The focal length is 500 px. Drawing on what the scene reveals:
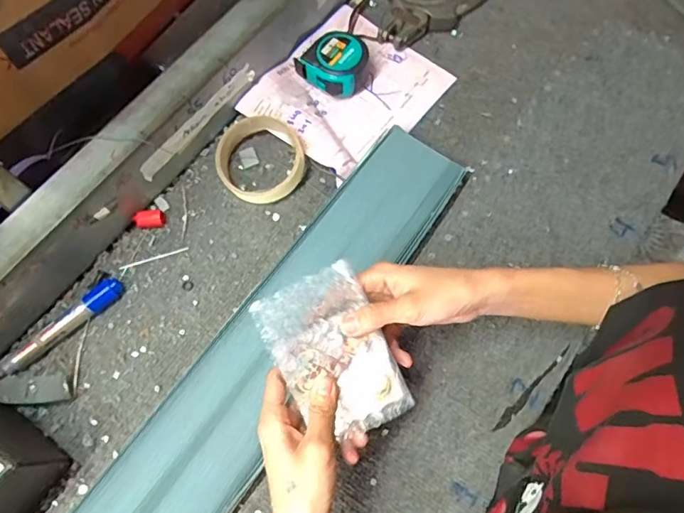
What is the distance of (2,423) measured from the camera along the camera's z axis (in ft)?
1.30

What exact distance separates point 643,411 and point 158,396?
14.57 inches

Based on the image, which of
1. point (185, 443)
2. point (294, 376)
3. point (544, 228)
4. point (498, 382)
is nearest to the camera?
point (294, 376)

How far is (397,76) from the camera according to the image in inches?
22.10

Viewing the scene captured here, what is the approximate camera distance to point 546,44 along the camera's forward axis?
1.884 feet

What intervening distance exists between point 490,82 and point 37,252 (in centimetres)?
48.2

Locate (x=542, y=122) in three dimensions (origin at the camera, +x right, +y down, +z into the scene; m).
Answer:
(0.218, -0.145, 0.539)

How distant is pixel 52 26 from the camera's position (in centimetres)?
40.9

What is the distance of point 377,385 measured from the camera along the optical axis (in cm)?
37.5

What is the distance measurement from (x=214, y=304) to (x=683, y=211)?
142.6 centimetres

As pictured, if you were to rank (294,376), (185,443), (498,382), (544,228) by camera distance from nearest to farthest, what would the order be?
(294,376), (185,443), (498,382), (544,228)

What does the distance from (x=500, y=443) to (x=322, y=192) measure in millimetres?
287

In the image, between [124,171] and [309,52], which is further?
[309,52]

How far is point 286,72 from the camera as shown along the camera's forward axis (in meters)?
0.56

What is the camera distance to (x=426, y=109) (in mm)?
547

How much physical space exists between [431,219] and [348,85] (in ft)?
0.56

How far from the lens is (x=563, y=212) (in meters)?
0.50

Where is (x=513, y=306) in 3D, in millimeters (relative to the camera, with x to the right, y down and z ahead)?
(134, 39, 387)

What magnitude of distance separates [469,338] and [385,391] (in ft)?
0.41

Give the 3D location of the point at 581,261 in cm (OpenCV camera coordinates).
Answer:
(23.1, 0.4, 48.1)

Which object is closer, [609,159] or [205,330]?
[205,330]

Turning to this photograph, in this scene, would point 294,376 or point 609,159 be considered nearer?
point 294,376

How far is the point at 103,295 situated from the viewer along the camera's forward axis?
452 millimetres
